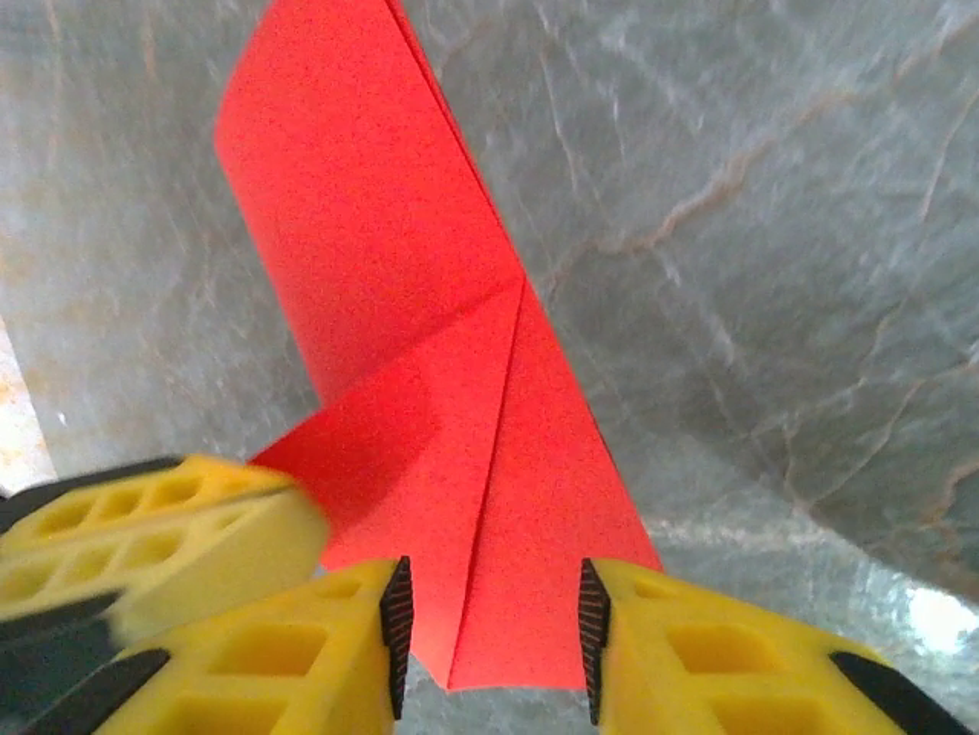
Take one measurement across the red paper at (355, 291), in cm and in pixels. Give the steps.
Actual size ≈ 20.0 cm
Edges: (244, 53), (540, 685)
Size in pixels = sqrt((540 - 244)^2 + (685 - 53)^2) = 698 px
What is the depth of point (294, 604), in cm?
7.5
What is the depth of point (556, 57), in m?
0.110
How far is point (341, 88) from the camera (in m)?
0.152
